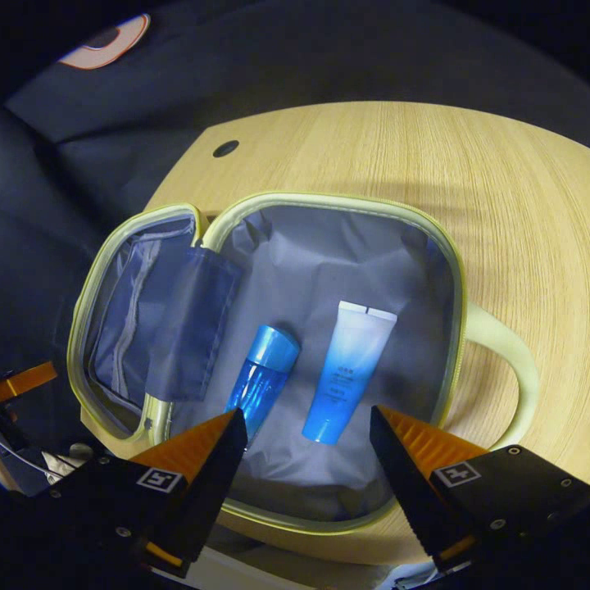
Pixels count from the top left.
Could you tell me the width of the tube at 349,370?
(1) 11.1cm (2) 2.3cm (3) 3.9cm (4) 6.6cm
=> (3) 3.9cm
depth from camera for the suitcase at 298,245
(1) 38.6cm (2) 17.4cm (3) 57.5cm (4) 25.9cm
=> (4) 25.9cm
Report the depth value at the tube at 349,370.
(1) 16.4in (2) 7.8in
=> (2) 7.8in
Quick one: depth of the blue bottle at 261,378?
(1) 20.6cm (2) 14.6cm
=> (1) 20.6cm
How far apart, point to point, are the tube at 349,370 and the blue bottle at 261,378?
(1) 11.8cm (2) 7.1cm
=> (2) 7.1cm
